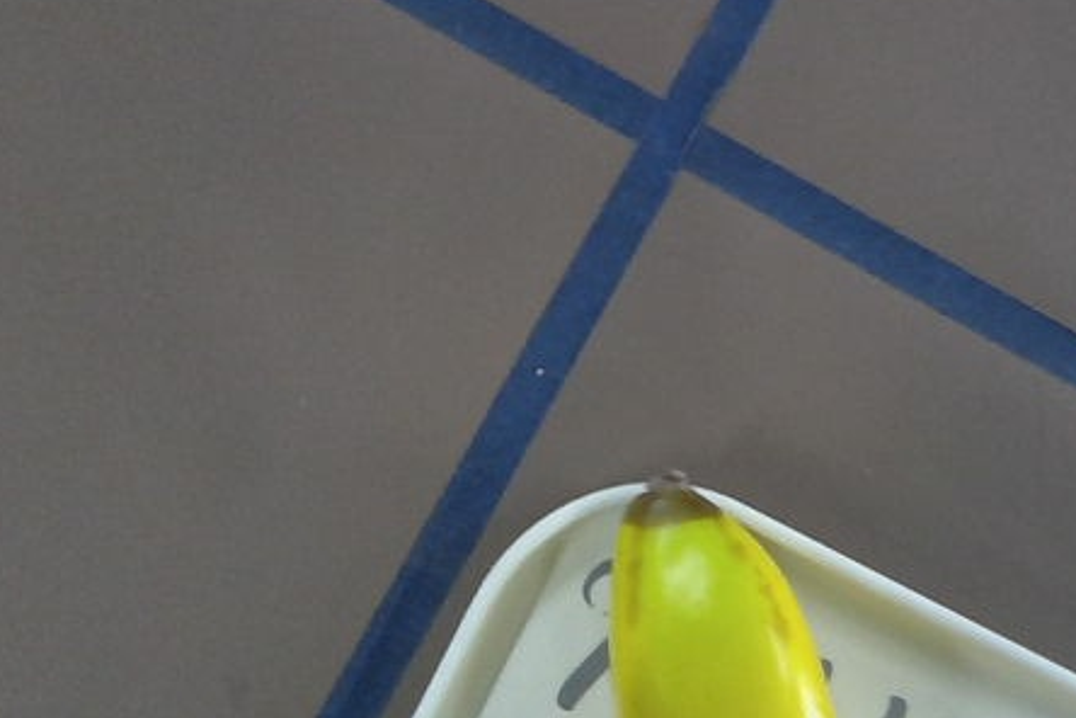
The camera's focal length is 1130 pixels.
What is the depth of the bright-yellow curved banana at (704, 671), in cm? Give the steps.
Physical size ≈ 3.2 cm
Edges: (616, 694), (811, 645)
Size in the image = √((811 - 616)² + (694 - 645)²) = 201 px
Depth = focal length × physical size / size in the image = 1130 × 3.2 / 201 = 18.0 cm
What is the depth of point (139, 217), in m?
0.206
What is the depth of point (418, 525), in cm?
20.8
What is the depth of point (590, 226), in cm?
21.6
